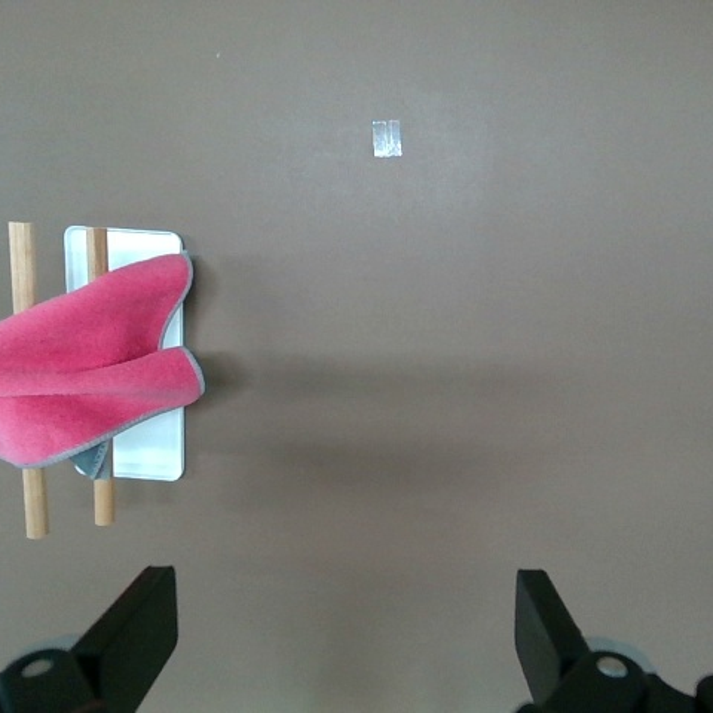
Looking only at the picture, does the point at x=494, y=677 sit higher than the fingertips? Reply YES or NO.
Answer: NO
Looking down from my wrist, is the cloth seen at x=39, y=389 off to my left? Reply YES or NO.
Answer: YES
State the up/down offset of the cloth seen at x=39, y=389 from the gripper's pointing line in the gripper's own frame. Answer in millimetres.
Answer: 23 mm up
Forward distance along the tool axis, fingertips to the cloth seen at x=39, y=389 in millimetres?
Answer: 234 mm
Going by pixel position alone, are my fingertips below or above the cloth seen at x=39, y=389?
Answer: below
